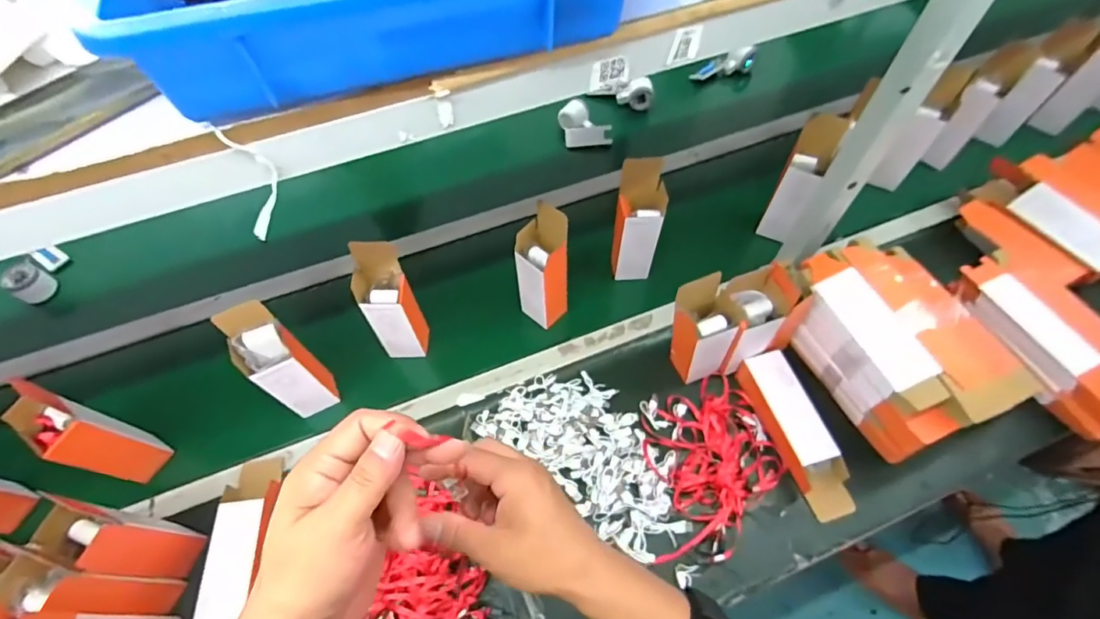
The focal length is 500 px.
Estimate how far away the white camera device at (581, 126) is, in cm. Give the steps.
Edge pixels: (559, 126), (611, 126)
Real size ~ 11.9 cm
Apparent size = 611 - 559 = 52 px
Depth = focal length * real size / apparent size = 500 * 11.9 / 52 = 114.4 cm
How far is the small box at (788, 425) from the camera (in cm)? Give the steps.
Edge pixels: (753, 356), (844, 516)
Real size ~ 27.9 cm
Apparent size = sqrt((844 - 753)**2 + (516 - 356)**2) = 184 px
Depth = focal length * real size / apparent size = 500 * 27.9 / 184 = 75.8 cm
